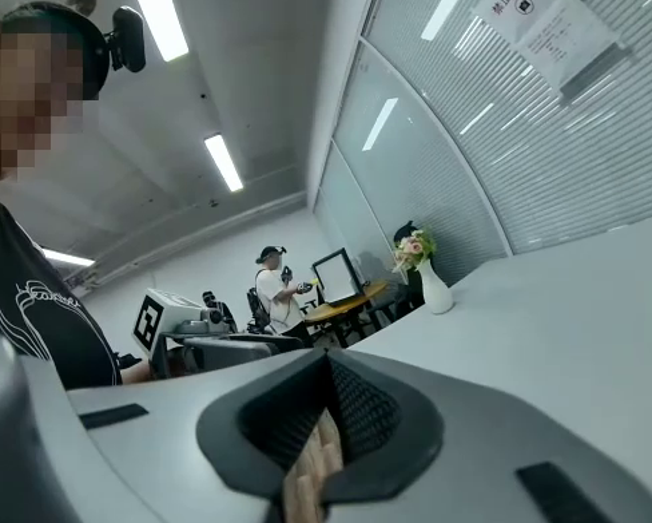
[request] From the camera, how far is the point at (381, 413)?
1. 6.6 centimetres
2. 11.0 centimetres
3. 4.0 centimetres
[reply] 1. 6.6 centimetres
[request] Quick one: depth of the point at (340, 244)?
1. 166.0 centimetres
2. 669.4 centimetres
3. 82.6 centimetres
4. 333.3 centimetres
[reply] 4. 333.3 centimetres
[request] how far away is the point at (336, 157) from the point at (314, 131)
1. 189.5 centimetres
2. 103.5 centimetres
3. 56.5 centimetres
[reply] 3. 56.5 centimetres
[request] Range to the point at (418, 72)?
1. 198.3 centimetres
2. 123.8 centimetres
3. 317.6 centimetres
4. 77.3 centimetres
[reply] 4. 77.3 centimetres
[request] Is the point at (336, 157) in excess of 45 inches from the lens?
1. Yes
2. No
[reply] 1. Yes
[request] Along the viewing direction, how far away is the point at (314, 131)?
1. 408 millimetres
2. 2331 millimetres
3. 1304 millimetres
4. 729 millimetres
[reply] 2. 2331 millimetres
